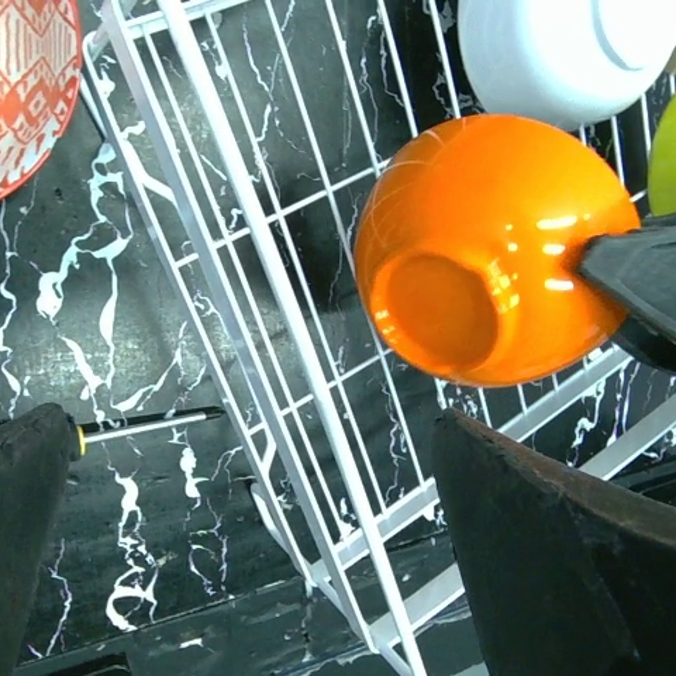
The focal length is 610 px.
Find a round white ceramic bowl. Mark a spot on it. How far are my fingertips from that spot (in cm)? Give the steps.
Where the fingertips would meet: pixel (248, 416), depth ~ 14.9 cm
Round white ceramic bowl: pixel (565, 57), depth ~ 25.4 cm
Ahead = object depth - fingertip depth = 25.4 - 14.9 = 10.5 cm
Right of the fingertips ~ 13.2 cm
Down from the fingertips ~ -13.9 cm
Distance = sqrt(ahead**2 + right**2 + down**2) = sqrt(10.5**2 + 13.2**2 + (-13.9)**2) = 21.9 cm
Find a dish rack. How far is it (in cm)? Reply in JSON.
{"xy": [307, 348], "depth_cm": 17.4}
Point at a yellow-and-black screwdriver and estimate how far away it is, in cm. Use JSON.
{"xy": [188, 416], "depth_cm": 30.8}
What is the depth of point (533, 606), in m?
0.095
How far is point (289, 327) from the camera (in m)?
0.173
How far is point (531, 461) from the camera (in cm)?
10.2
